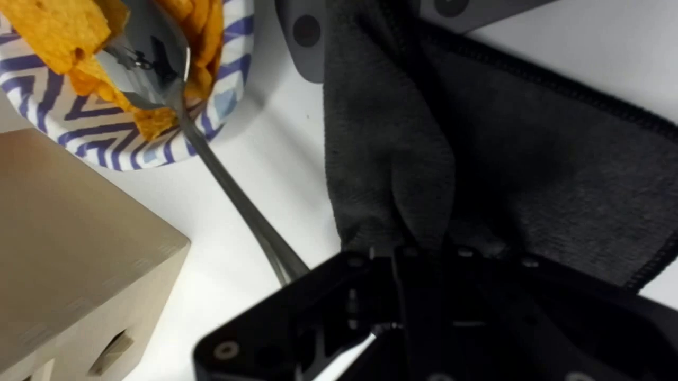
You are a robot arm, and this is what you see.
[request] What's the depth of the cloth at (x=572, y=179) in this frame?
[reply] 160 millimetres
[request] How far off is the flat dark rigid gadget at (x=308, y=36) from whoever took this picture?
[reply] 170 millimetres
[request] How far is the fork at (x=228, y=179) from where the picture was taken?
[reply] 162 millimetres
[request] depth of the spot at pixel (x=86, y=250)
[reply] 198 millimetres
[request] Compared with the spot at pixel (x=408, y=109), is the spot at pixel (x=318, y=221) closer to the camera? (Y/N)
[reply] N
[request] Can you tell how far the spot at pixel (x=445, y=67) is from the camera?
[reply] 158 millimetres
[request] Please compute the straight-line distance between the cloth at (x=572, y=179) and the fork at (x=228, y=179).
[reply] 142 millimetres
